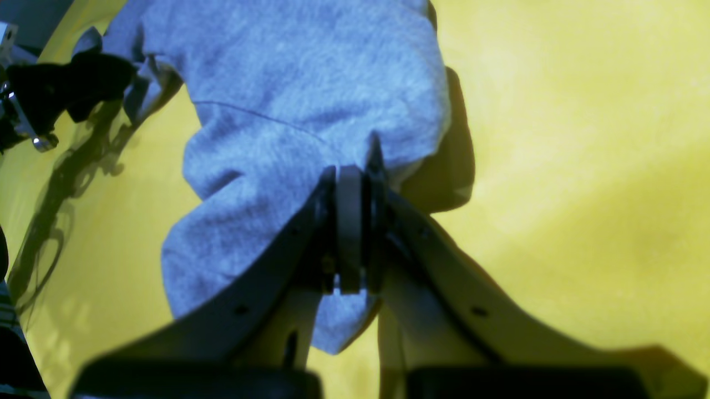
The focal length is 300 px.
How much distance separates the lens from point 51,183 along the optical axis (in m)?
0.404

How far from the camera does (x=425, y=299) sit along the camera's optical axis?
6.9 cm

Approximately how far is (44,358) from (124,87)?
266 millimetres

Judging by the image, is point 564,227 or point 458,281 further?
point 564,227

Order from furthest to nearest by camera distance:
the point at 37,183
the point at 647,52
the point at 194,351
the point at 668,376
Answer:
the point at 37,183 > the point at 647,52 > the point at 668,376 > the point at 194,351

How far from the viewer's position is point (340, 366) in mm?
133

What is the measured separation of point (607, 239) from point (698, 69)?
0.243 feet

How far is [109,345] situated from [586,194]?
12.07 inches

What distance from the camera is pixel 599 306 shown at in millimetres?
101

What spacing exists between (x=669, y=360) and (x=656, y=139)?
2.95 inches

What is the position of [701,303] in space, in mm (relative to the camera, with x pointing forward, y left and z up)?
(90, -105, -32)

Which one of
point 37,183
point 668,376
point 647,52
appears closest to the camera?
point 668,376

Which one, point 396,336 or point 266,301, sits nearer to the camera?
point 266,301

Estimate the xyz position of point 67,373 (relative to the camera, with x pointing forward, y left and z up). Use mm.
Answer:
(232, 225, -135)

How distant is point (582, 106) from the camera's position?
126 mm

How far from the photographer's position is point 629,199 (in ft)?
0.352

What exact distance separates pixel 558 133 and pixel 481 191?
0.127 feet

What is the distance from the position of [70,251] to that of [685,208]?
0.449 metres

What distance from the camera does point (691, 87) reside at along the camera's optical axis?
0.110m

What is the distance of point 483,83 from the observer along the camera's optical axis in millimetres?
151

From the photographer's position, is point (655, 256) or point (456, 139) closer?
point (655, 256)

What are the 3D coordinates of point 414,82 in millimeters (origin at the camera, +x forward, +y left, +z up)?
(114, -22, 44)

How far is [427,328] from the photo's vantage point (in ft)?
0.227
